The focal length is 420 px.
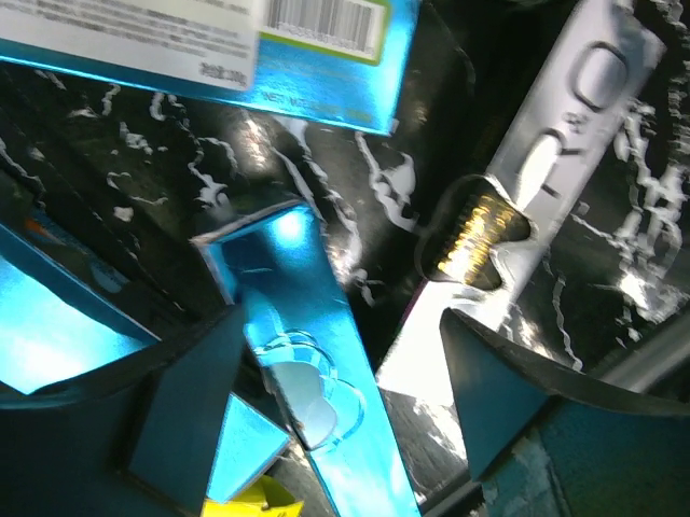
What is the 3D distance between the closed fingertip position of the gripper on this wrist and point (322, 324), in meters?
0.01

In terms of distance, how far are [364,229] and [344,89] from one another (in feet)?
0.25

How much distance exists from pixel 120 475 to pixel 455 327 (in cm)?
9.4

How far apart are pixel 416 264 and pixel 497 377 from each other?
4.11 inches

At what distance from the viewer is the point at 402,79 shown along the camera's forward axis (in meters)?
0.19

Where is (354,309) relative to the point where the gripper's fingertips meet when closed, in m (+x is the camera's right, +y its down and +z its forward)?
(0.006, 0.005, 0.071)

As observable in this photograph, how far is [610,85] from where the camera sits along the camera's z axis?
0.17m

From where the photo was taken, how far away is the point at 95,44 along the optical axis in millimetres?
119

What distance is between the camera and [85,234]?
17.0cm

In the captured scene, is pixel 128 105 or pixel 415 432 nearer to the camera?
pixel 128 105

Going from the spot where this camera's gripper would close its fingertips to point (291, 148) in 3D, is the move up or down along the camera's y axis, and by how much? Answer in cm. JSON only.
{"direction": "up", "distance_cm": 7.0}

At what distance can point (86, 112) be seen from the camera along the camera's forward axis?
157mm

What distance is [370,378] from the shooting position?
0.18m

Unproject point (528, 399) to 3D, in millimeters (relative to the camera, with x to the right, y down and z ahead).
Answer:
(35, 26, 80)

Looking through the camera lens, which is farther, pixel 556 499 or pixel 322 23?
pixel 322 23

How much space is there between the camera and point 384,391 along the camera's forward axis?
0.802 feet

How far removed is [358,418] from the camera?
0.596ft

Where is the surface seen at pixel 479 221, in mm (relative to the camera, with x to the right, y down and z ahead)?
(57, -18, 180)

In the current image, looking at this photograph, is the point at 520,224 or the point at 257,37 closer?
the point at 257,37

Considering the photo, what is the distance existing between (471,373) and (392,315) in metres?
0.09

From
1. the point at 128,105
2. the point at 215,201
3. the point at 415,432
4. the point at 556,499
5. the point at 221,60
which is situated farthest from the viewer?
the point at 415,432

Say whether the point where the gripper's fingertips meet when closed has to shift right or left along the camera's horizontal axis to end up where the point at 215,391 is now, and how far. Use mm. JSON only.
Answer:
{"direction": "left", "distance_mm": 36}

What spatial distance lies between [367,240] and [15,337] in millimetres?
143

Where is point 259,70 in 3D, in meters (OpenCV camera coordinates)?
(-0.028, -0.062, 0.134)

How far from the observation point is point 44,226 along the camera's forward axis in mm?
148

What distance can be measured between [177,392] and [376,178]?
139 millimetres

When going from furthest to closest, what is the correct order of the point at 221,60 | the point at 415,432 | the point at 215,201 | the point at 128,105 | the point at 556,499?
the point at 415,432, the point at 215,201, the point at 128,105, the point at 221,60, the point at 556,499
